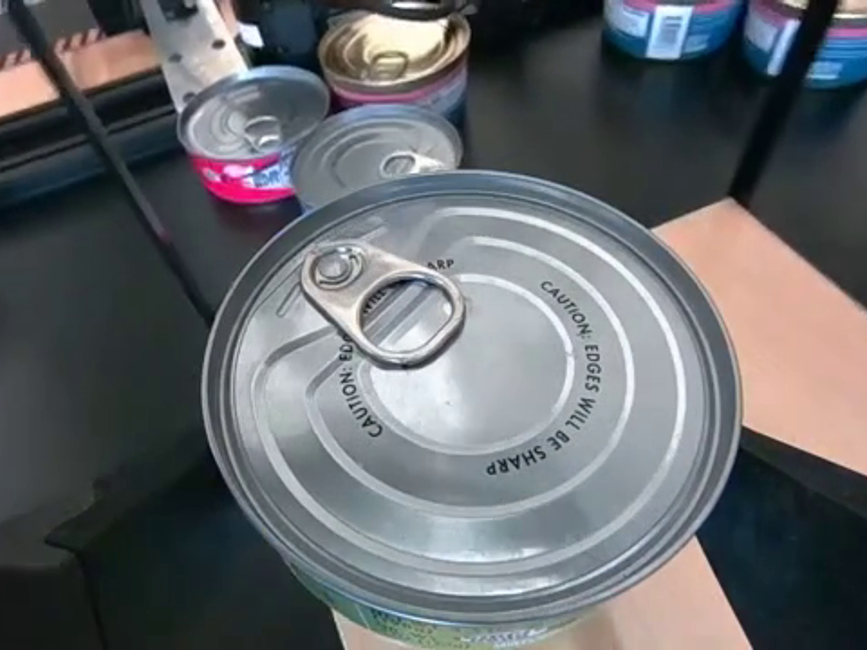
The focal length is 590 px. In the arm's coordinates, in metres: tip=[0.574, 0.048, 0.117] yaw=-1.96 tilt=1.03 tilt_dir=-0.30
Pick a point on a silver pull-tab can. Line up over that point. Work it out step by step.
Silver pull-tab can: at (472, 398)
Where the gripper would land: (465, 432)
Gap right in the image: about 0.002 m
Gap up in the image: about -0.007 m, after correcting for the viewing angle (in raw pixels, the point is above the landing spot)
Image right, in the arm's axes = (cos(yaw), sin(yaw)) = (cos(-1.96), sin(-1.96)) = (-0.379, -0.925)
Image up, in the arm's axes = (-sin(yaw), cos(yaw)) = (0.925, -0.379)
Move = gap right * image right + gap up * image up = 0.002 * (-0.379, -0.925) + (-0.007) * (0.925, -0.379) = (-0.007, 0.001) m
New position = tip + move = (0.574, 0.048) + (-0.007, 0.001) = (0.567, 0.049) m
Distance to move = sqrt((-0.007)^2 + 0.001^2) = 0.007 m
Lined up before moving (within 0.02 m)? 0.007 < 0.02, so yes
